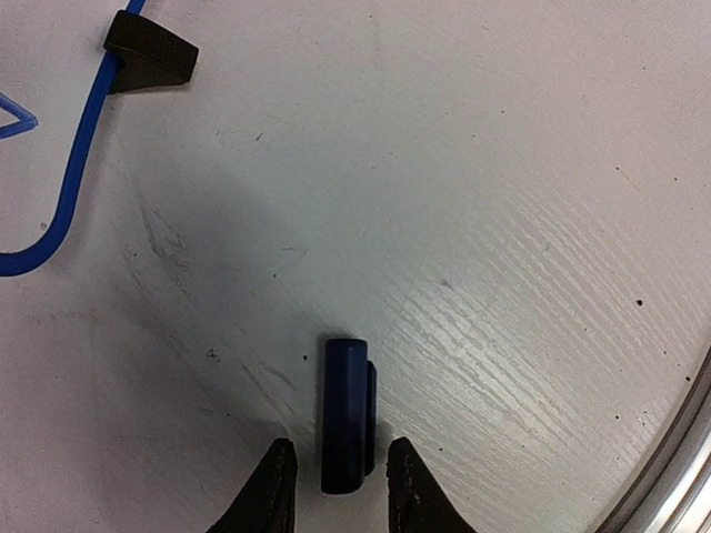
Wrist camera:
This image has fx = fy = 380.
Based on this photo, what's the distance between the spot at (x=652, y=173) and the table at (x=533, y=222)?
That's roughly 0.065m.
The table at (x=533, y=222) — depth?
Roughly 0.107m from the viewpoint.
Guess how far the small blue cap at (x=344, y=411) is from the lens.
Close to 0.092m.
What's the distance to the spot at (x=270, y=126) from the camera position?
Somewhere near 0.109m.
Estimate the distance that separates the small blue cap at (x=344, y=411) and the spot at (x=264, y=176).
I'd say 0.069m.
How far does the spot at (x=359, y=194) lie from the point of view of this shot?
About 0.107m.
For this image, determine the depth of the spot at (x=564, y=472).
0.097m.
